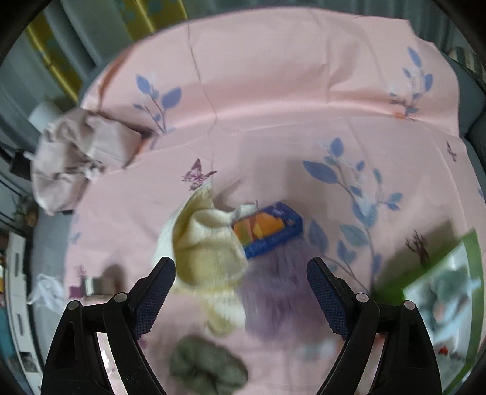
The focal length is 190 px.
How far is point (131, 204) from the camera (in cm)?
29.6
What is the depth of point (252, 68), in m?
0.27
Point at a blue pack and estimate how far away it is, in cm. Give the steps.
Pixel: (270, 231)
Edges: (240, 242), (298, 214)
Size in pixels = √((298 - 240)² + (242 - 214)²) = 64 px
True size ≈ 6.9 cm
Distance = focal length × true size / size in pixels = 190 × 6.9 / 64 = 20.5 cm
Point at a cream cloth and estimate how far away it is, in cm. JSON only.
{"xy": [207, 249], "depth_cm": 19.8}
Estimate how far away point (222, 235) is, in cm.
20.7
